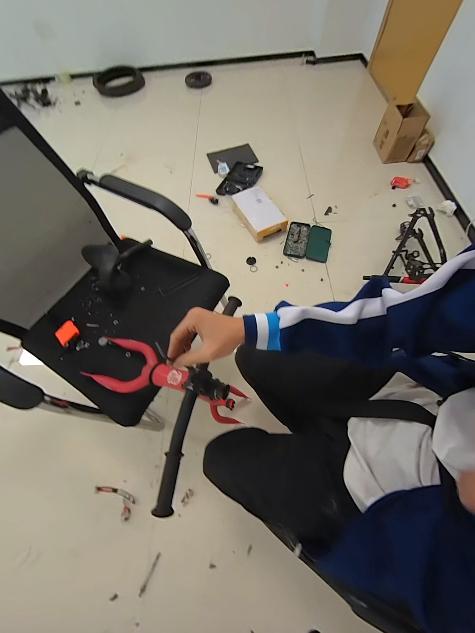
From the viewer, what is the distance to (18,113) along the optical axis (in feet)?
1.65

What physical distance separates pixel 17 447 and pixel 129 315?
0.74m

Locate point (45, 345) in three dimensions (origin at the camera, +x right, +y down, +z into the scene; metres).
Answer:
(-0.529, 0.079, 0.627)

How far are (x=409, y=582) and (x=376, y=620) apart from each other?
0.591ft

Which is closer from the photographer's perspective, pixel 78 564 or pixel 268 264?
pixel 78 564

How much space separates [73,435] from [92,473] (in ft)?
0.53

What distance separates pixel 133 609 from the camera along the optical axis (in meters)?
0.72

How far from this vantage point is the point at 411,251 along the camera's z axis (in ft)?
3.98

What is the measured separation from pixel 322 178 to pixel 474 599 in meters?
1.76

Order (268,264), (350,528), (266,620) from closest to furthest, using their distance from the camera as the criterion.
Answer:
(350,528) < (266,620) < (268,264)

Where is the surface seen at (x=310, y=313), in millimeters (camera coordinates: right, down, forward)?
(105, -4, 326)

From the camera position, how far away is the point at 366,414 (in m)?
0.40

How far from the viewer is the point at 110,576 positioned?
749mm

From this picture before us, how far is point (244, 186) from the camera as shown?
1550 millimetres

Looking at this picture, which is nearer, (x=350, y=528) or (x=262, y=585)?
(x=350, y=528)

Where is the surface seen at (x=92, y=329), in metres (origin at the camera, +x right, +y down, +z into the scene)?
(-0.407, 0.036, 0.638)

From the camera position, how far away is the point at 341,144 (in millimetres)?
1602

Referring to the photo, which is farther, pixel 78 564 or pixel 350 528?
pixel 78 564

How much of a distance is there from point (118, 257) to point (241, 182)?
1220 millimetres

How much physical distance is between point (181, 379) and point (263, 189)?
1357 mm

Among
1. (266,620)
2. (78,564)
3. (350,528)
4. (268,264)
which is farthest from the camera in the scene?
(268,264)

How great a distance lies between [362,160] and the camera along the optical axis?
5.098ft

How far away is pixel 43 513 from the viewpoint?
814mm
